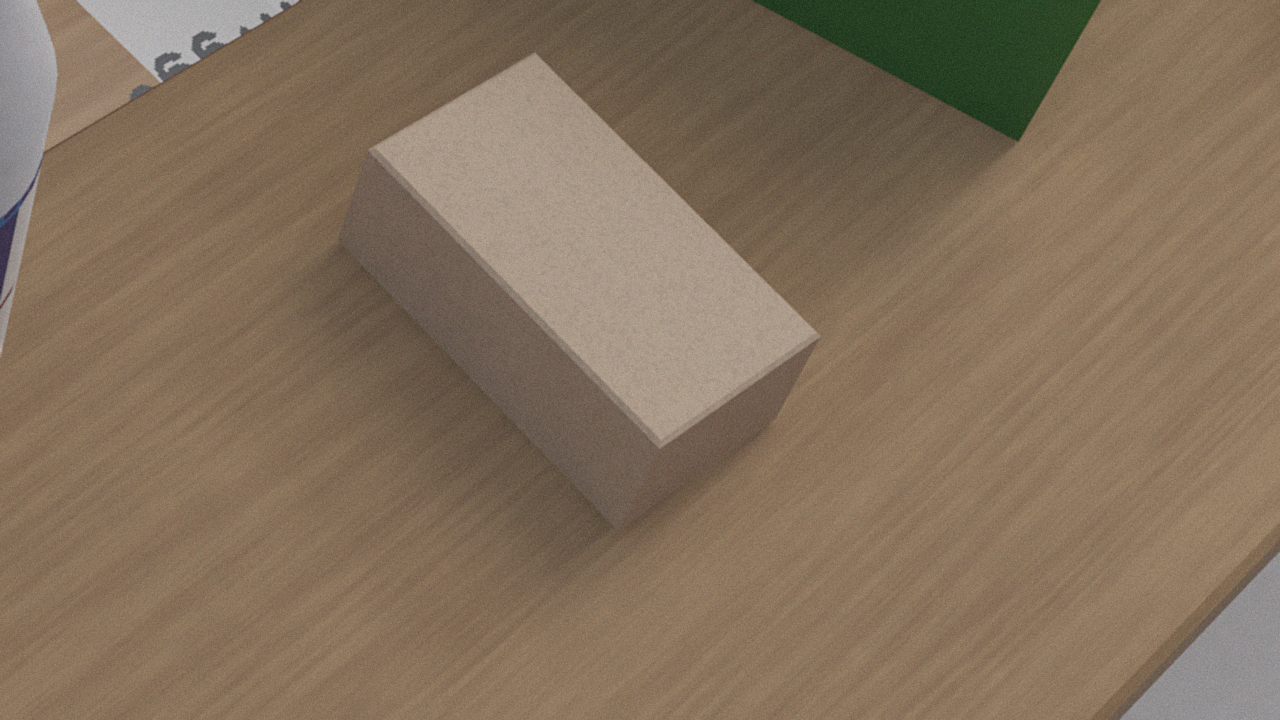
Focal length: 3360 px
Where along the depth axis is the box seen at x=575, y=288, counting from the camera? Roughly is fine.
~21 in
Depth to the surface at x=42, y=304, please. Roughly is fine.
~21 in
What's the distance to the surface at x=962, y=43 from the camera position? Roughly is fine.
~24 in
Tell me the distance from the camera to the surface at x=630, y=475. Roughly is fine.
~21 in
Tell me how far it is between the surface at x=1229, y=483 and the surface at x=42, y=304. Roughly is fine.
~8 in
